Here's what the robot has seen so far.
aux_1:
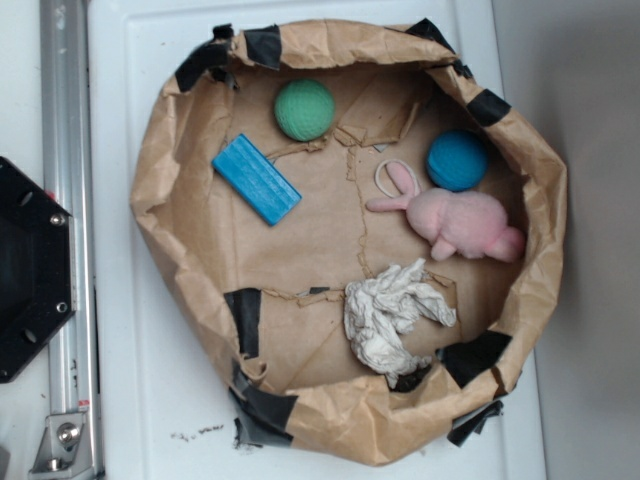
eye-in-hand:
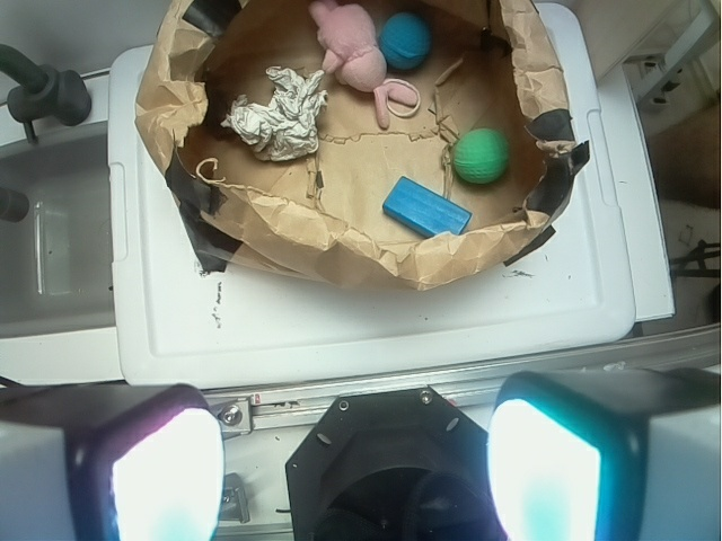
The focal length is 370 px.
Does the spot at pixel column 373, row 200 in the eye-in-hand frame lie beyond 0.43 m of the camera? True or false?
False.
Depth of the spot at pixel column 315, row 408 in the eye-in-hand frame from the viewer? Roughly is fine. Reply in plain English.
Approximately 0.30 m.
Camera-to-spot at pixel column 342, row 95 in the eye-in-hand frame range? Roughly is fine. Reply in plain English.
Estimated at 0.31 m.
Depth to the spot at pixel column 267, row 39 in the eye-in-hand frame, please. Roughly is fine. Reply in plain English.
0.31 m or so.
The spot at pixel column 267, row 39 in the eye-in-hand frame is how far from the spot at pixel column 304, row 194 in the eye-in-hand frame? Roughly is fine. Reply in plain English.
Close to 0.14 m.
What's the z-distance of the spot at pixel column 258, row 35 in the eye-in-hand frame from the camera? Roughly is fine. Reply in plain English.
I'd say 0.30 m.
